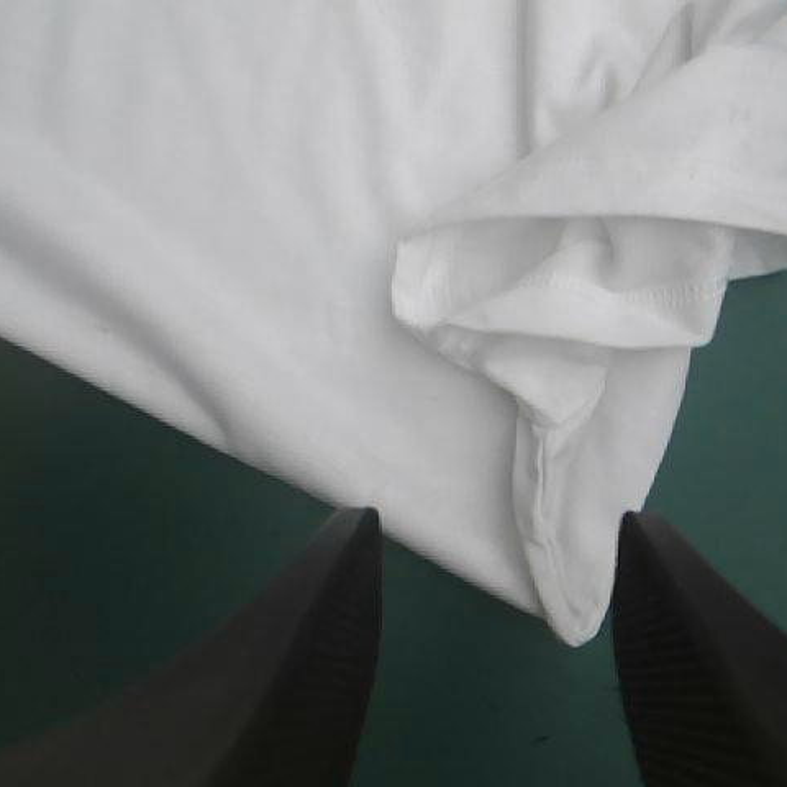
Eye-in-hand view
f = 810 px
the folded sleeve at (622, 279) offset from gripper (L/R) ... right by 4.3 cm
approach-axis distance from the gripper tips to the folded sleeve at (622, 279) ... 15.8 cm
